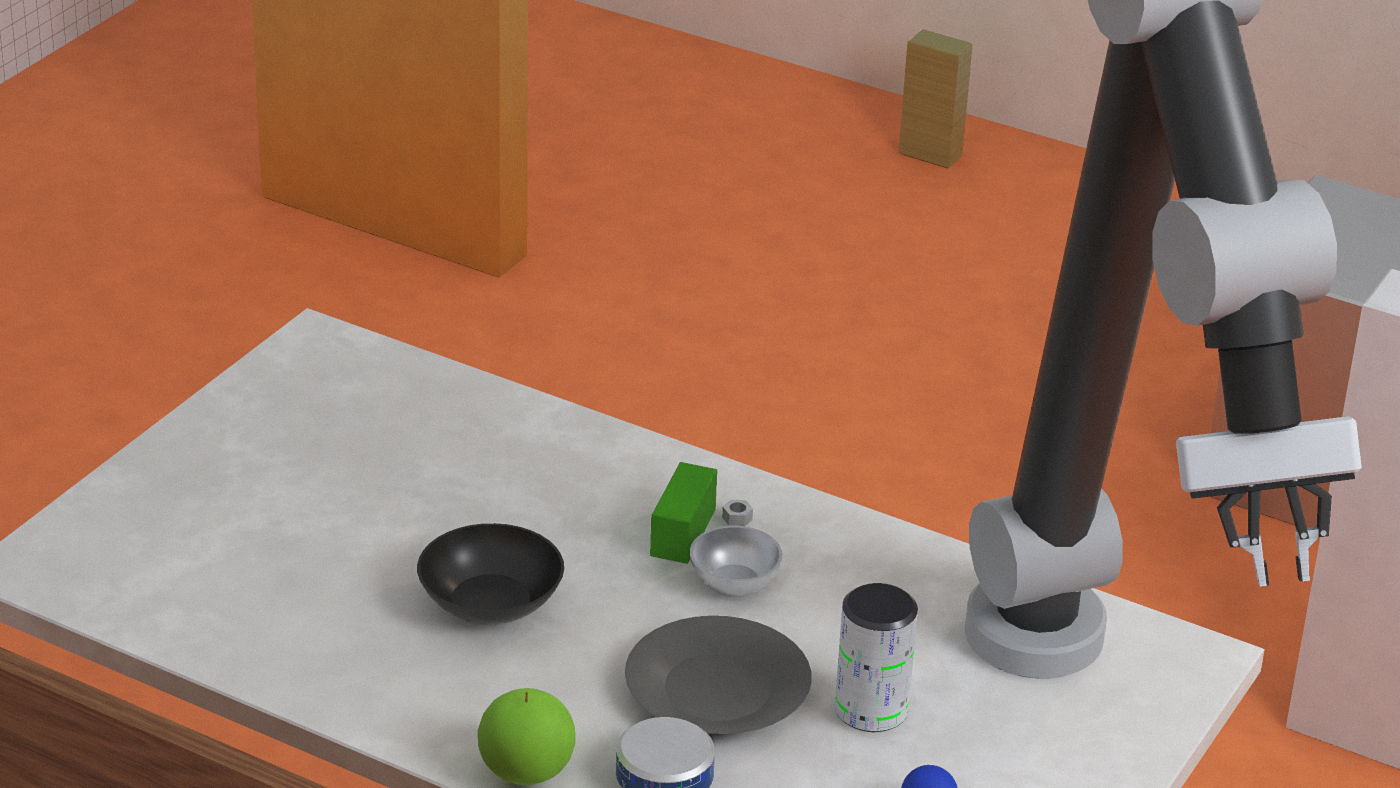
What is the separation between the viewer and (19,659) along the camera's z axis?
2.353 meters

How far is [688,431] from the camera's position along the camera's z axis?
15.169 ft

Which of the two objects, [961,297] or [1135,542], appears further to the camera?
[961,297]

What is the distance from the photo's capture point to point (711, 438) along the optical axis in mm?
4610

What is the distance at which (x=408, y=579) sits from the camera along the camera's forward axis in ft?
9.525

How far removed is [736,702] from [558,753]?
0.668 ft

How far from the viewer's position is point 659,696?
108.66 inches

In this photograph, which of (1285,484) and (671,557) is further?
(671,557)

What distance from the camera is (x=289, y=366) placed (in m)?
3.196

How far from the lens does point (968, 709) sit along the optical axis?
2.773 meters

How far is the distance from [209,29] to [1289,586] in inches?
92.44

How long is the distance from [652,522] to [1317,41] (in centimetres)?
249.0

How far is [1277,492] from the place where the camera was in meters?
4.460

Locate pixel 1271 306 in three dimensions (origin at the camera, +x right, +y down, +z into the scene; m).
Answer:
(0.435, -0.067, 2.354)

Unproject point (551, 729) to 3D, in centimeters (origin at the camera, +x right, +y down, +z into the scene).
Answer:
(-12.6, 28.5, 262.8)

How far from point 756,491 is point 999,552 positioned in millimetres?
347

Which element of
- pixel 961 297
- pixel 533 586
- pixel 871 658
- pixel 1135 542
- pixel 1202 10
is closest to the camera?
pixel 1202 10
